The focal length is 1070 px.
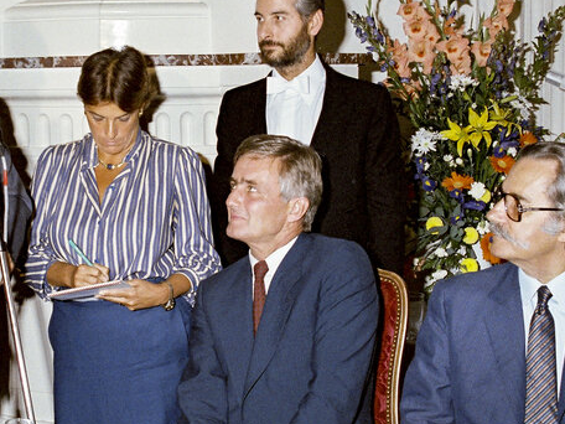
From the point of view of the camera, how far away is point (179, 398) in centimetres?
293

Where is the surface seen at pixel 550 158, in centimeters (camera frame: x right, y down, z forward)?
(67, -14, 272)

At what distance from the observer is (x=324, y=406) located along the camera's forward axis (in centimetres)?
278

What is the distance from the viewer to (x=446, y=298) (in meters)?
2.76

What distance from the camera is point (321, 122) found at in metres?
3.72

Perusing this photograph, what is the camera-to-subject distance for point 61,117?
4099 mm

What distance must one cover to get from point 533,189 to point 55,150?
63.4 inches

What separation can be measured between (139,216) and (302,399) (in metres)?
0.87

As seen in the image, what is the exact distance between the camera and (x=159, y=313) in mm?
3314

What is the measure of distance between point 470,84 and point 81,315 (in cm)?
171

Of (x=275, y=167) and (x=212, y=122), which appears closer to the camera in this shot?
(x=275, y=167)

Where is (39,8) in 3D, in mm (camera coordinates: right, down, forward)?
(-968, -812, 4201)

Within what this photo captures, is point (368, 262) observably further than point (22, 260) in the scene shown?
No

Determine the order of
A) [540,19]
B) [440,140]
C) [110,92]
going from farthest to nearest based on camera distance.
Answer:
1. [540,19]
2. [440,140]
3. [110,92]

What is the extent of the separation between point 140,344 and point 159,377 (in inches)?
4.7

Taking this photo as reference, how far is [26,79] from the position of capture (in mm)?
4075

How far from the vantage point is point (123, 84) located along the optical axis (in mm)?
3348

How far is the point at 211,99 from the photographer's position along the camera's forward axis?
409 cm

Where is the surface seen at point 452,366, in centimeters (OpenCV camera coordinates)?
(43, 39, 272)

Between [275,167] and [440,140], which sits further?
[440,140]

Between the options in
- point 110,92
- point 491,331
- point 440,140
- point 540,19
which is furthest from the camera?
point 540,19

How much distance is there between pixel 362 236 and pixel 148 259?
0.80 m

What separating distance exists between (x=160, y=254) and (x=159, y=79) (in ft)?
2.98
